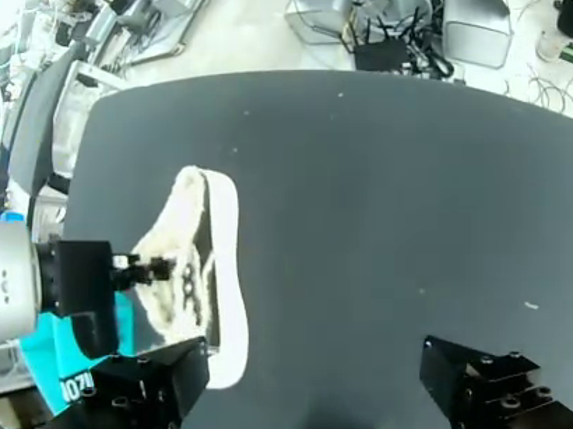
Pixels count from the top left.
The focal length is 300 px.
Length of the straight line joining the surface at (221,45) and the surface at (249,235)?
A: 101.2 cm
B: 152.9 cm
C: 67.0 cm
B
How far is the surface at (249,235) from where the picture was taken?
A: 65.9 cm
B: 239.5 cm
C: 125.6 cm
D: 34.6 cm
D
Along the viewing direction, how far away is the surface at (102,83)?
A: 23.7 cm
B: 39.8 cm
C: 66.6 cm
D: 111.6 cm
D
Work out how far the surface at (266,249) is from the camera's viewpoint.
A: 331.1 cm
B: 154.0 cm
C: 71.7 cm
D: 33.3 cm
D
